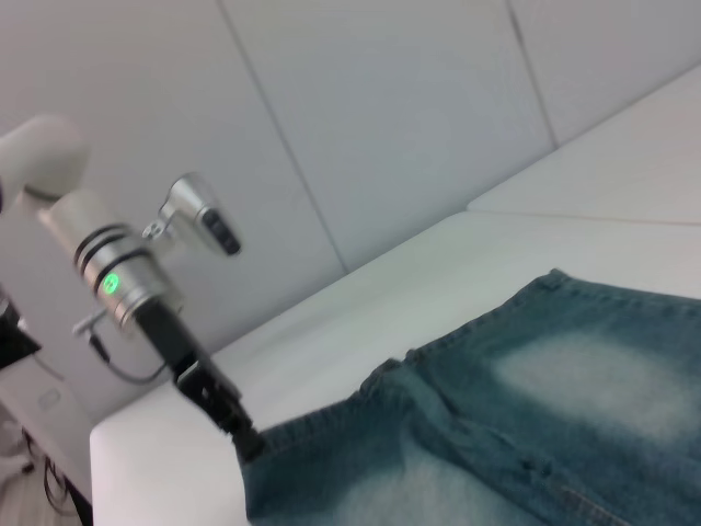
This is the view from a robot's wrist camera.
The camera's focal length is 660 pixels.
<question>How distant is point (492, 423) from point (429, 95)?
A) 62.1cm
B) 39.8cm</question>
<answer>A</answer>
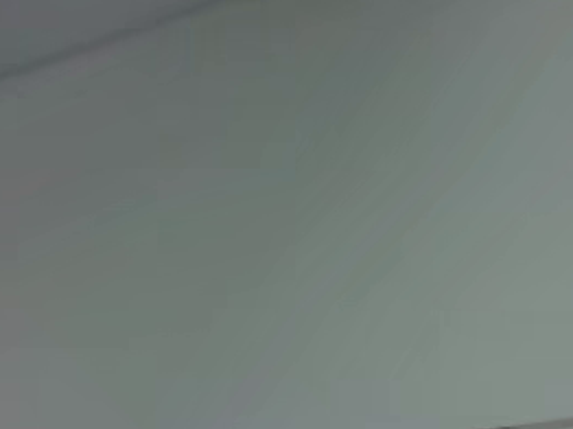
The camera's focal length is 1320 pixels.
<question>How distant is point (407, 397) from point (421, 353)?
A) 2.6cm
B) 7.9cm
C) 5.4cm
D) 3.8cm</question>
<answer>A</answer>
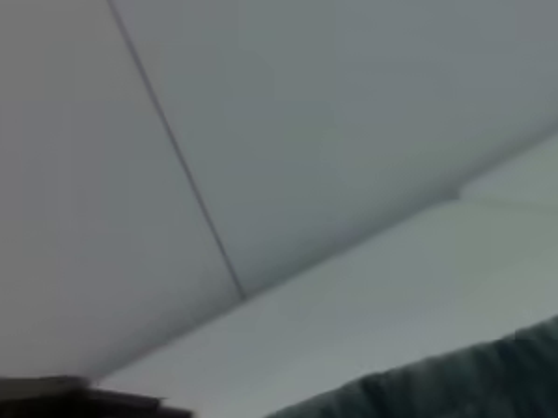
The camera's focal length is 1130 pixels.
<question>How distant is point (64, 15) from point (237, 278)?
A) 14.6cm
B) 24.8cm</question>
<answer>B</answer>
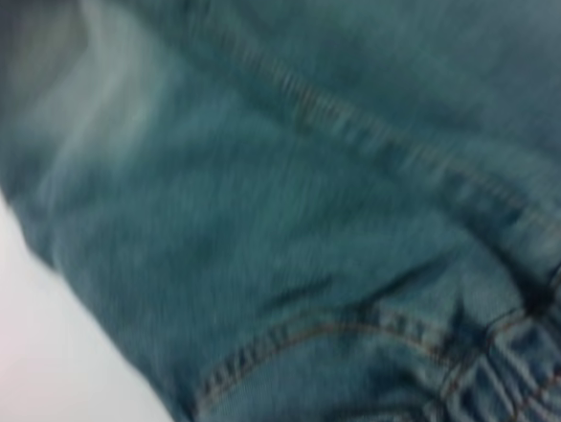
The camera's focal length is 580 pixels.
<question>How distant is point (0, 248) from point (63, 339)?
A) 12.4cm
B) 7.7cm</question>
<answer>B</answer>
